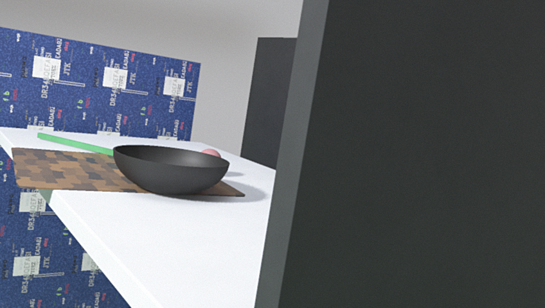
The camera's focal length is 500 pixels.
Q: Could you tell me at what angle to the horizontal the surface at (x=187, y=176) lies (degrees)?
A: approx. 69 deg
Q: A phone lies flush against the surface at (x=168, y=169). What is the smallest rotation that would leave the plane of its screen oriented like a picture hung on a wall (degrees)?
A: approx. 10 deg
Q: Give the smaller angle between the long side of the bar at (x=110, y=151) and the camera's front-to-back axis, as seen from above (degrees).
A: approx. 69 deg
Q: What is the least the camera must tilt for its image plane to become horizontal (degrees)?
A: approx. 83 deg
